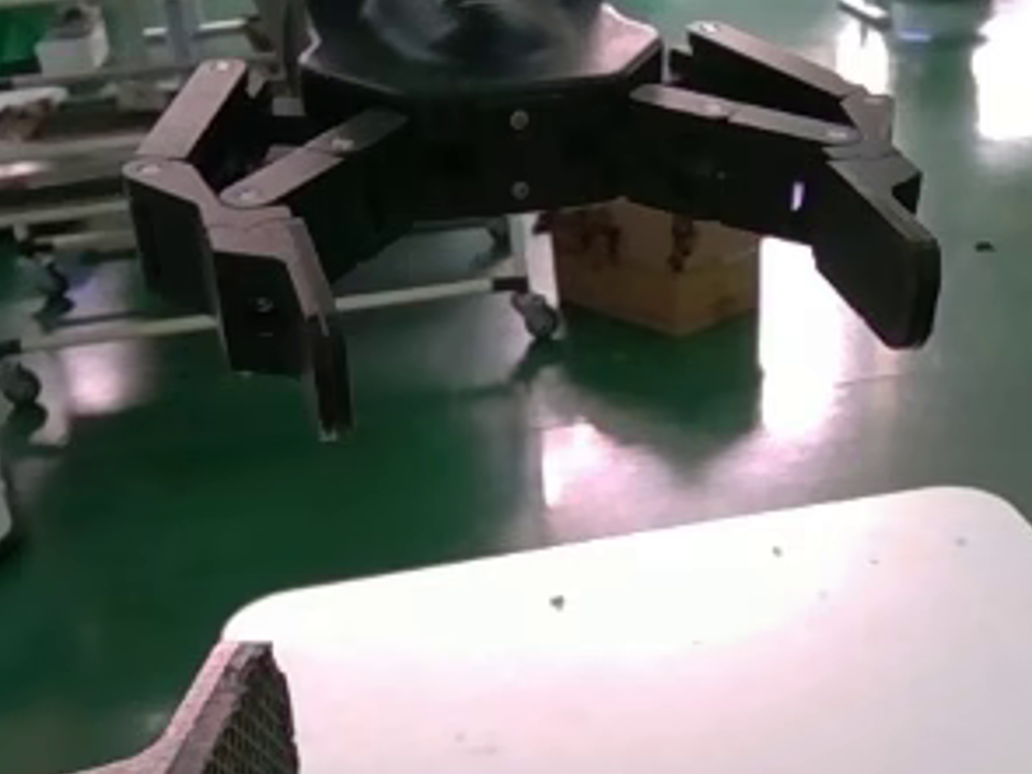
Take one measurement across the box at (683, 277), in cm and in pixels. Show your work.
Actual span ≈ 42.1 cm
Edges: (555, 245), (758, 296)
Apparent span = √((758 − 555)² + (296 − 245)²) = 209 px
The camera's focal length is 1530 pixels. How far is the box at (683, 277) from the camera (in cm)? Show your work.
Depth = focal length × actual span ÷ apparent span = 1530 × 42.1 ÷ 209 = 308.2 cm
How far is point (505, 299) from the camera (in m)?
3.042
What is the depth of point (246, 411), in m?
2.645
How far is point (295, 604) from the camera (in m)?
0.972
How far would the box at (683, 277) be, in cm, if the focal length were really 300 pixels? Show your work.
Depth = focal length × actual span ÷ apparent span = 300 × 42.1 ÷ 209 = 60.4 cm
